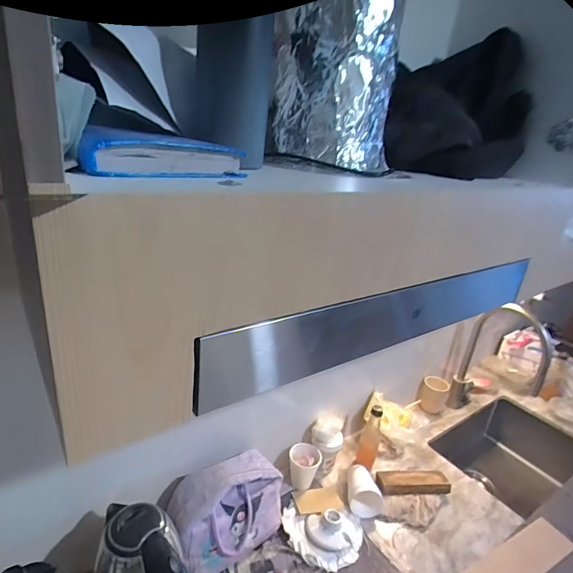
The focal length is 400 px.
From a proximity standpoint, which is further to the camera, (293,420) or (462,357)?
(462,357)

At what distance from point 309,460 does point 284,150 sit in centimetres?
72.4

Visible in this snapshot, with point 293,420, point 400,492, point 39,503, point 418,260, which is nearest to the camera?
point 418,260

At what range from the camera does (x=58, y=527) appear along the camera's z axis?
675 millimetres

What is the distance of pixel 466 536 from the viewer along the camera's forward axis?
2.897 ft

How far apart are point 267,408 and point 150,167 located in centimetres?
89.5

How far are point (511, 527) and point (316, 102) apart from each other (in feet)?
3.37

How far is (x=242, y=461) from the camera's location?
814mm

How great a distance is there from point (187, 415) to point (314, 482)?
30.10 inches

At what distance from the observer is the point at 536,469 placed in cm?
133.6

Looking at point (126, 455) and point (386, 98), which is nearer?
point (386, 98)

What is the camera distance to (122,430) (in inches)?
11.59

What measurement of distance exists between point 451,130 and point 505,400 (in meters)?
1.19

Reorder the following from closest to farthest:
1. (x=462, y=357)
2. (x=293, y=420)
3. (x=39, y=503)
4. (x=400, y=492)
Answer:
(x=39, y=503)
(x=400, y=492)
(x=293, y=420)
(x=462, y=357)

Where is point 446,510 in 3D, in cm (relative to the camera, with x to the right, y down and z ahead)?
(37.9, 53.1, 93.6)

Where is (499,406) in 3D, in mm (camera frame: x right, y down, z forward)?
(763, 431, 1418)

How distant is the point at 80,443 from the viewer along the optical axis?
0.28m

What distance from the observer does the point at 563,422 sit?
126.0cm

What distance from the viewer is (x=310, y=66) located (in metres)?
0.47

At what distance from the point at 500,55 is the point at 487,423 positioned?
4.114ft

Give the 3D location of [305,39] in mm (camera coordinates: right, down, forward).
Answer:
(22, -287, 459)

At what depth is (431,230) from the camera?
0.44 m
